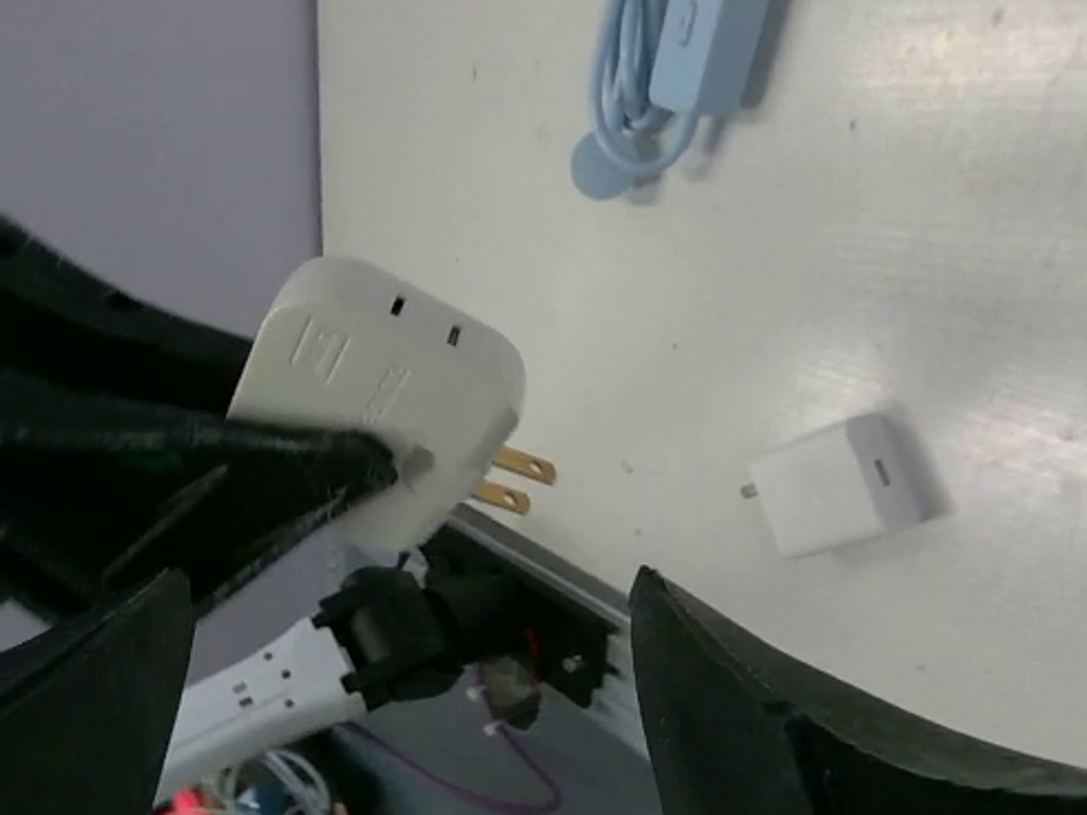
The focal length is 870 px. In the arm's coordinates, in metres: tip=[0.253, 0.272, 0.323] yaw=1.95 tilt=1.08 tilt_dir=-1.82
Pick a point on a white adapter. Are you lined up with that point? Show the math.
White adapter: pixel (359, 351)
Going straight down, the gripper lands: right of the image
Offset right in the image ≈ -0.036 m
Offset up in the image ≈ 0.035 m
Image right, in the arm's axes = (cos(yaw), sin(yaw)) = (cos(1.95), sin(1.95)) = (-0.370, 0.929)
Image up, in the arm's axes = (-sin(yaw), cos(yaw)) = (-0.929, -0.370)
Move = offset right × image right + offset up × image up = -0.036 × (-0.370, 0.929) + 0.035 × (-0.929, -0.370) = (-0.019, -0.046) m
Target = tip + move = (0.253, 0.272) + (-0.019, -0.046) = (0.234, 0.226) m
Length of the move = √((-0.019)² + (-0.046)²) = 0.050 m
Lined up (within 0.02 m)? 0.050 ≥ 0.02, so no
